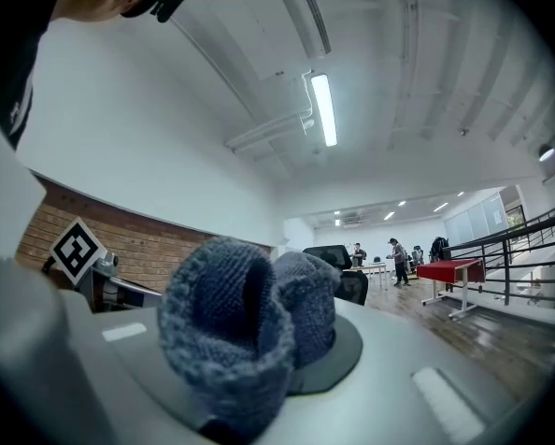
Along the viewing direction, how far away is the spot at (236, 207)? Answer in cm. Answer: 204.8
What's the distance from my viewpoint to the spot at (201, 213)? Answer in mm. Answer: 1468
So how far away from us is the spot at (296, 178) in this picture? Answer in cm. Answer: 336.9
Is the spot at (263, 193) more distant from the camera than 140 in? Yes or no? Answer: No
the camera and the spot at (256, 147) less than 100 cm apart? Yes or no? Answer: No
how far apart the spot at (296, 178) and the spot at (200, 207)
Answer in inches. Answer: 98.4
